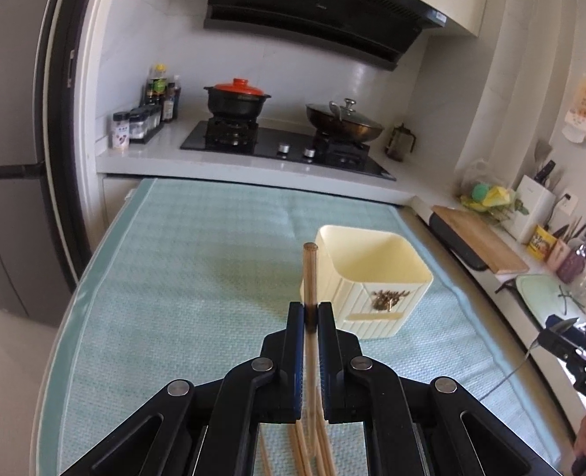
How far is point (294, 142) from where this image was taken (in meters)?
1.025

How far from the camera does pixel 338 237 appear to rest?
16.55 inches

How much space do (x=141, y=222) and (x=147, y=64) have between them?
0.767 meters

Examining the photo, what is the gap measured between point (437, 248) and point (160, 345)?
2.396 ft

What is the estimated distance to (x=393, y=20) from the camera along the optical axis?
2.624 ft

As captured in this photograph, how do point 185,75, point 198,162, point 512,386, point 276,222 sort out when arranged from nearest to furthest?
1. point 512,386
2. point 276,222
3. point 198,162
4. point 185,75

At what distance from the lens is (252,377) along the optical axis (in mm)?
67

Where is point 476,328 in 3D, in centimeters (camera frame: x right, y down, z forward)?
(38.6, 19.2, 45.8)

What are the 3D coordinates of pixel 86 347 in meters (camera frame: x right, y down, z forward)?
(-0.282, 0.145, 0.266)

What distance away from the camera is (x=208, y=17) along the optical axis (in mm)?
791

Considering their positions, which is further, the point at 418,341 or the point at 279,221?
the point at 279,221

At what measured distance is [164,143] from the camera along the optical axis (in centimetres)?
76.7

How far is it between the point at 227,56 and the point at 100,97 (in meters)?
0.652

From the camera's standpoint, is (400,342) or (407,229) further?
(407,229)

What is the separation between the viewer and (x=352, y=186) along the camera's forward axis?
2.660 ft

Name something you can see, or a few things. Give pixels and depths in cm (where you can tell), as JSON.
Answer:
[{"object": "cream utensil holder", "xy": [372, 284], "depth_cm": 32.0}, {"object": "wooden chopstick", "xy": [309, 275]}]

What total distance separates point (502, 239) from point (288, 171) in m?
0.723

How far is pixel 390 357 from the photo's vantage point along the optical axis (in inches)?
14.61
